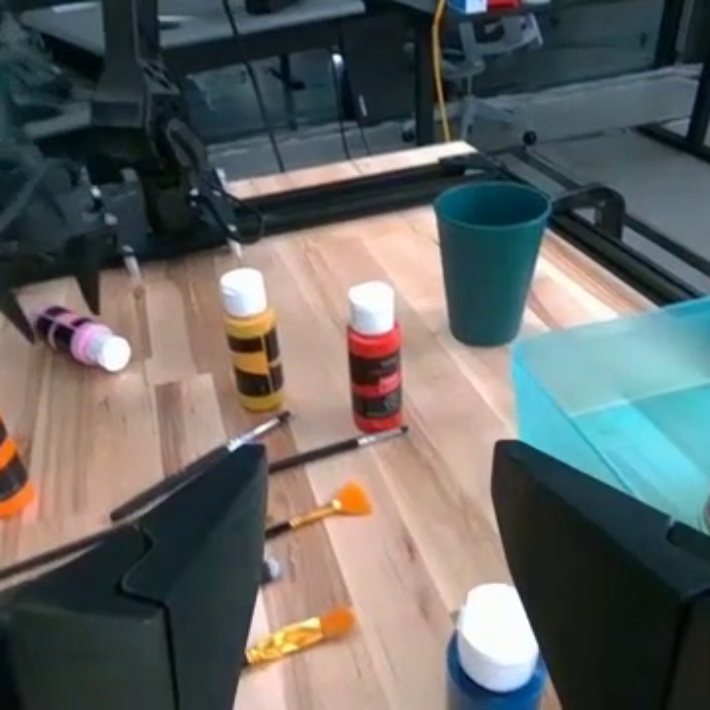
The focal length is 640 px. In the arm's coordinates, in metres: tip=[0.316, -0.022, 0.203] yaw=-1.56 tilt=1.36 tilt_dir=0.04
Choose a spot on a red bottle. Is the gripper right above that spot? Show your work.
Red bottle: pixel (371, 298)
Spot straight below the gripper: below the picture
Error right in the picture: about 0.001 m
Error up in the picture: about 0.254 m
Picture right, in the arm's axes = (cos(yaw), sin(yaw)) = (cos(-1.56), sin(-1.56)) = (0.011, -1.000)
Picture up, in the arm's axes = (-sin(yaw), cos(yaw)) = (1.000, 0.011)
Move = error right * picture right + error up * picture up = 0.001 * (0.011, -1.000) + 0.254 * (1.000, 0.011) = (0.254, 0.002) m
New position = tip + move = (0.316, -0.022) + (0.254, 0.002) = (0.570, -0.020) m
Distance to move = sqrt(0.254^2 + 0.002^2) = 0.254 m
Lined up (within 0.02 m)? 0.254 >= 0.02, so no
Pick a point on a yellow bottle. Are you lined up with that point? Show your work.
Yellow bottle: pixel (249, 314)
Spot straight below the gripper: below the picture
Error right in the picture: about -0.078 m
Error up in the picture: about 0.279 m
Picture right, in the arm's axes = (cos(yaw), sin(yaw)) = (cos(-1.56), sin(-1.56)) = (0.011, -1.000)
Picture up, in the arm's axes = (-sin(yaw), cos(yaw)) = (1.000, 0.011)
Move = error right * picture right + error up * picture up = -0.078 * (0.011, -1.000) + 0.279 * (1.000, 0.011) = (0.278, 0.081) m
New position = tip + move = (0.316, -0.022) + (0.278, 0.081) = (0.594, 0.059) m
Distance to move = sqrt(0.278^2 + 0.081^2) = 0.290 m
Lined up (within 0.02 m)? 0.290 >= 0.02, so no
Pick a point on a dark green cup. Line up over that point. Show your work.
Dark green cup: pixel (507, 237)
Spot straight below the gripper: below the picture
Error right in the picture: about 0.095 m
Error up in the picture: about 0.322 m
Picture right, in the arm's axes = (cos(yaw), sin(yaw)) = (cos(-1.56), sin(-1.56)) = (0.011, -1.000)
Picture up, in the arm's axes = (-sin(yaw), cos(yaw)) = (1.000, 0.011)
Move = error right * picture right + error up * picture up = 0.095 * (0.011, -1.000) + 0.322 * (1.000, 0.011) = (0.323, -0.091) m
New position = tip + move = (0.316, -0.022) + (0.323, -0.091) = (0.639, -0.113) m
Distance to move = sqrt(0.323^2 + (-0.091)^2) = 0.336 m
Lined up already (within 0.02 m)? 0.336 >= 0.02, so no
